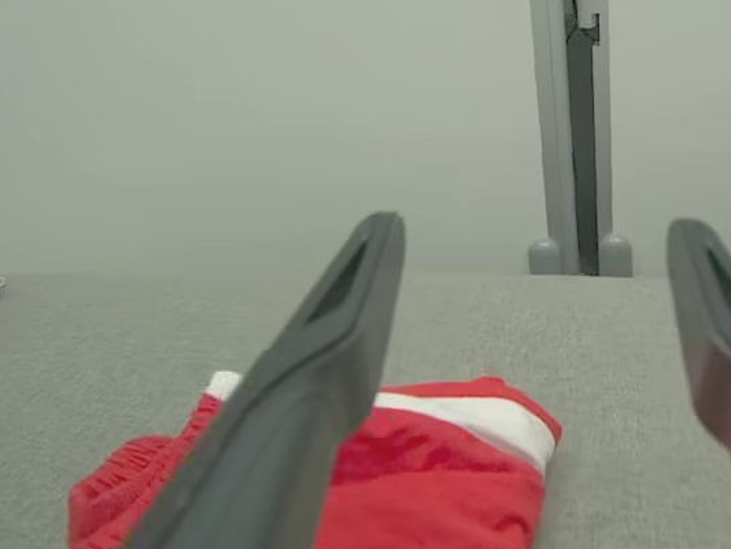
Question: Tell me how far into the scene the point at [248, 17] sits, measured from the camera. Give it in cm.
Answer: approx. 78.8 centimeters

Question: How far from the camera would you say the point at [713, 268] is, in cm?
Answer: approx. 8.6 centimeters

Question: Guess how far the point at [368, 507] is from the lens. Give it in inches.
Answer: approx. 9.6 inches

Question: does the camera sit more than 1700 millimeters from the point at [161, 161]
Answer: no

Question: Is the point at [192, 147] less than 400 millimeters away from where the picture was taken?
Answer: no

